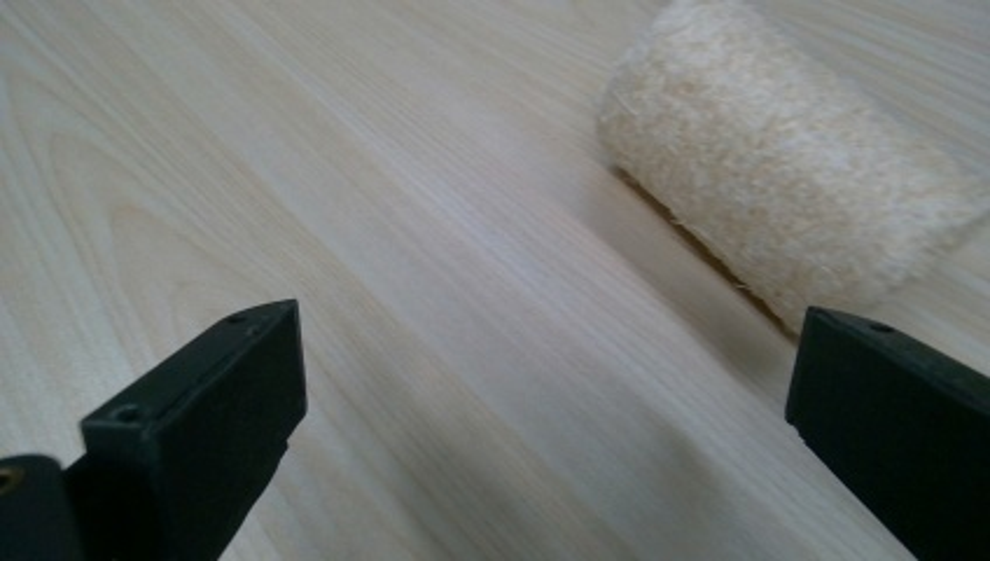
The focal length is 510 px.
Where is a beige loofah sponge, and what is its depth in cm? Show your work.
Position in the image: (816, 195)
Edges: (638, 44), (910, 277)
Span in the image = sqrt((910 - 638)^2 + (277 - 44)^2) = 358 px
Physical span: about 7.5 cm
Depth = focal length * physical span / span in the image = 510 * 7.5 / 358 = 10.7 cm
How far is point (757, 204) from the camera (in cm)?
10.9
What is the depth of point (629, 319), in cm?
13.4
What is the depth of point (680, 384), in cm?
12.6
